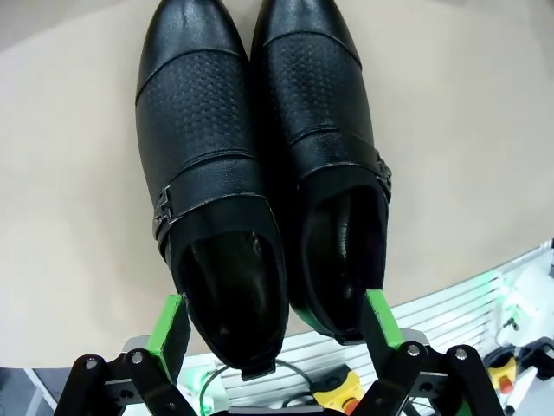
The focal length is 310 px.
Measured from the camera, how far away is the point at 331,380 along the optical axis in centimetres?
48.6

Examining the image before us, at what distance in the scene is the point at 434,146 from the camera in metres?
0.279

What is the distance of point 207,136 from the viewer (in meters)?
0.167

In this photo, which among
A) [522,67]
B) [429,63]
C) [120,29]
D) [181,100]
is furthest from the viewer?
[522,67]

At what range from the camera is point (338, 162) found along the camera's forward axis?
0.538 ft

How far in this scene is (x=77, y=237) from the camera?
23.2 cm

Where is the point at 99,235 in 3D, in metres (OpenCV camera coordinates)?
(-0.149, 0.019, 0.236)

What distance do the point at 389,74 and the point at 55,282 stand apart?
14.19 inches

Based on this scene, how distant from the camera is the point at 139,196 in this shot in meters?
0.236

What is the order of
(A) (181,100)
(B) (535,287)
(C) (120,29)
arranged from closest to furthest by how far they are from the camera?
1. (A) (181,100)
2. (C) (120,29)
3. (B) (535,287)

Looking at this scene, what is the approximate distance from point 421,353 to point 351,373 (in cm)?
45.6

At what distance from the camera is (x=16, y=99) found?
188mm

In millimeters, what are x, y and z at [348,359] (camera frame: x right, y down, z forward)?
(127, 259, 506)

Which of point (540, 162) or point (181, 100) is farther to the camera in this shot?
point (540, 162)

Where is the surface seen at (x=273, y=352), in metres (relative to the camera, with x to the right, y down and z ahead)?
(-0.002, 0.088, 0.186)

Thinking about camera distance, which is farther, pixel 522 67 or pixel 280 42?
pixel 522 67

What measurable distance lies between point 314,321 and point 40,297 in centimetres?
25.8

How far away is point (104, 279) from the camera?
24.7 cm

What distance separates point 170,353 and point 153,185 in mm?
115

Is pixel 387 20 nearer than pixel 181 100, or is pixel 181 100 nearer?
pixel 181 100

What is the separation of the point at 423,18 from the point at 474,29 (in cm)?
7.8

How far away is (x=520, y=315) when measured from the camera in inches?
20.58

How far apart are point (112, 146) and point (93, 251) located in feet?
0.303
